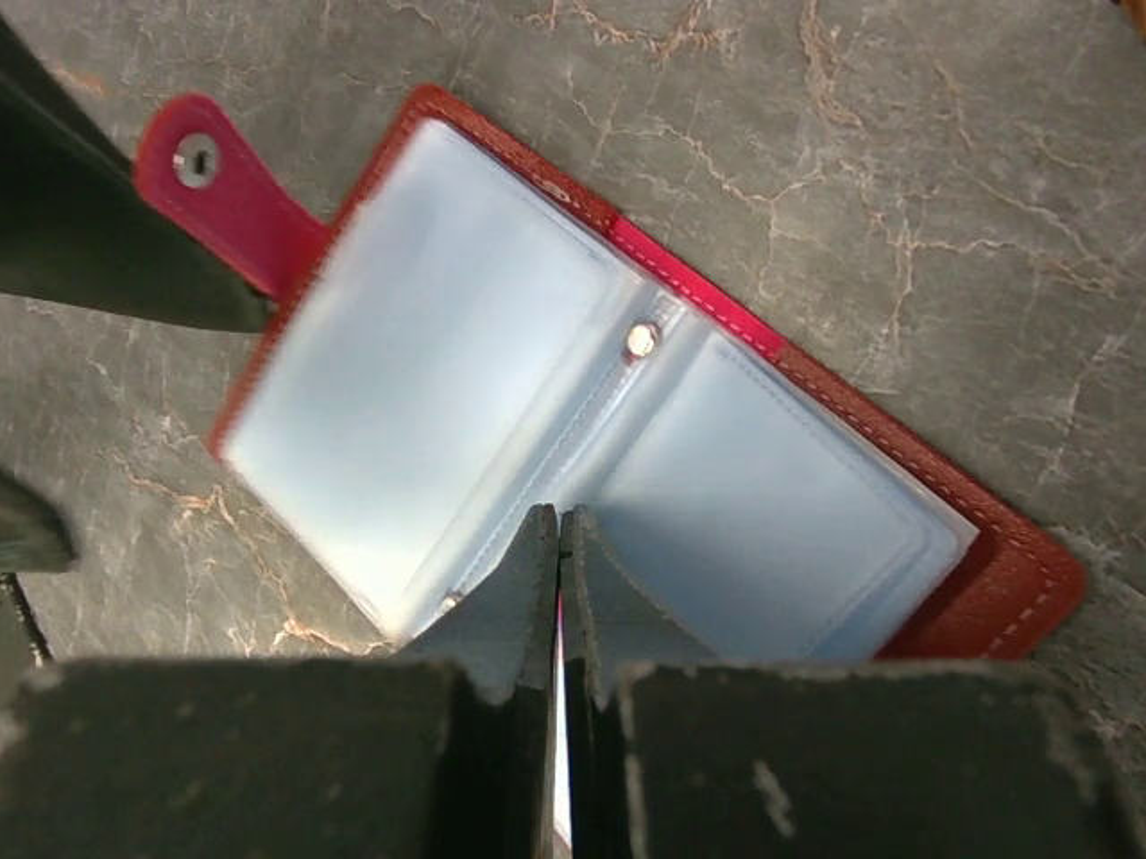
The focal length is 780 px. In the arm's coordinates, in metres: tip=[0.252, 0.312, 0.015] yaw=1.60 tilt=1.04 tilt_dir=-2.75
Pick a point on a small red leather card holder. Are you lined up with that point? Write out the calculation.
Small red leather card holder: pixel (1012, 589)
Spot straight below the gripper: (583, 516)
Gap right in the image ≈ 0.076 m
Gap up in the image ≈ -0.008 m
Image right, in the arm's axes = (cos(yaw), sin(yaw)) = (cos(1.60), sin(1.60)) = (-0.029, 1.000)
Image up, in the arm's axes = (-sin(yaw), cos(yaw)) = (-1.000, -0.029)
Move = gap right × image right + gap up × image up = 0.076 × (-0.029, 1.000) + (-0.008) × (-1.000, -0.029) = (0.006, 0.076) m
Target = tip + move = (0.252, 0.312) + (0.006, 0.076) = (0.258, 0.388) m
Distance to move = √(0.006² + 0.076²) = 0.076 m
Lined up (within 0.02 m)? 0.076 ≥ 0.02, so no
